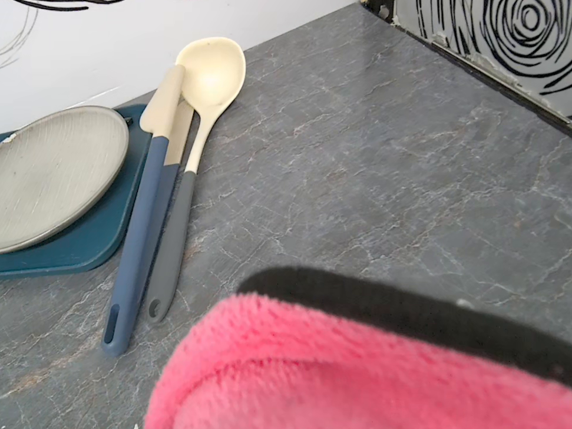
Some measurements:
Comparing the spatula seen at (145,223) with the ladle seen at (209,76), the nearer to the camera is the spatula.
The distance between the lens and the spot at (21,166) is 396 mm.
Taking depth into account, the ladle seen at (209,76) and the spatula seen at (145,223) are 189 mm apart.
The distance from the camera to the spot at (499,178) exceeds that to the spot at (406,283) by 46 mm.
